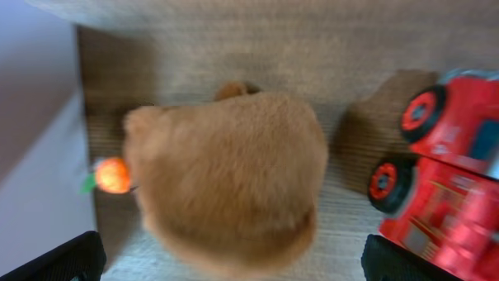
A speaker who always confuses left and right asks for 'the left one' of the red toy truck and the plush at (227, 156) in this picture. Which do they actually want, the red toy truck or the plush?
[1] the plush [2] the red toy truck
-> 2
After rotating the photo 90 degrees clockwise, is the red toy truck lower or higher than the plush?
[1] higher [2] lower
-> 2
